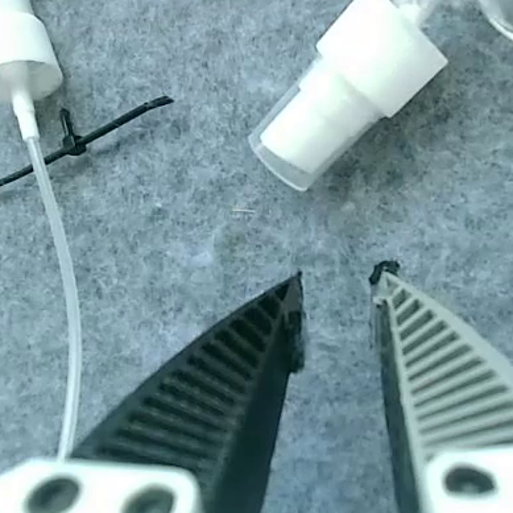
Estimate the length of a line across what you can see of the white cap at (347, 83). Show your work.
Real size: about 4.1 cm
Endpoints: (266, 165), (410, 21)
Size in the image = sqrt((410 - 266)^2 + (165 - 21)^2) = 204 px
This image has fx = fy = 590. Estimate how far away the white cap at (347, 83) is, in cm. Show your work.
Distance = focal length * real size / size in the image = 590 * 4.1 / 204 = 11.9 cm
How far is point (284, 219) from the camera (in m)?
0.145
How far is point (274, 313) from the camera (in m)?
0.120
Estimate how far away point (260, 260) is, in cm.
14.8
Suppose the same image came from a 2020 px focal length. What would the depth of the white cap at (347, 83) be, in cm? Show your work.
Distance = focal length * real size / size in the image = 2020 * 4.1 / 204 = 40.6 cm
